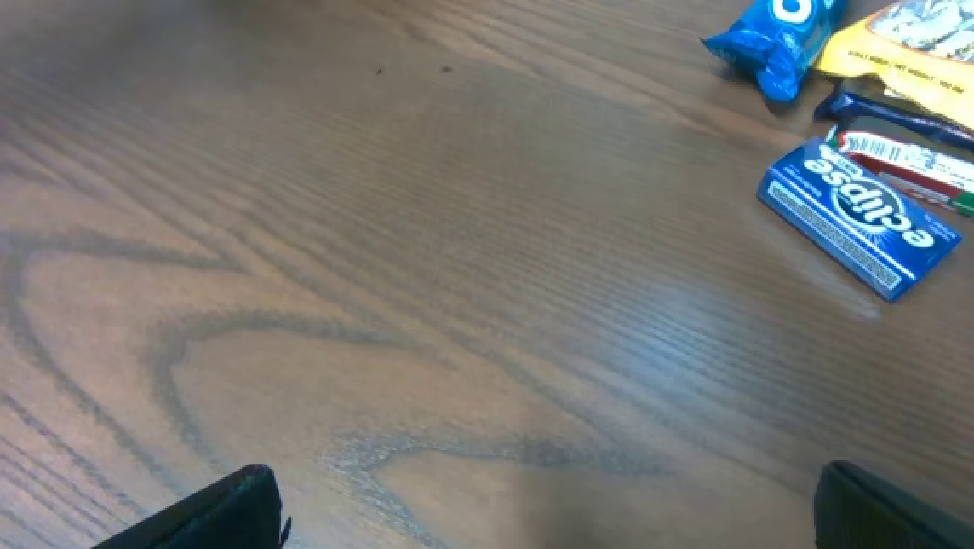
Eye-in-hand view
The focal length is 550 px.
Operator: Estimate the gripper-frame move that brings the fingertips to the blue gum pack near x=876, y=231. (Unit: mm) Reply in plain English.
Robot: To touch the blue gum pack near x=876, y=231, the robot must shift its gripper 139 millimeters right, 4 millimeters up and 149 millimeters forward.
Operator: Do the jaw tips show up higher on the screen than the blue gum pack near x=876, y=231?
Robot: No.
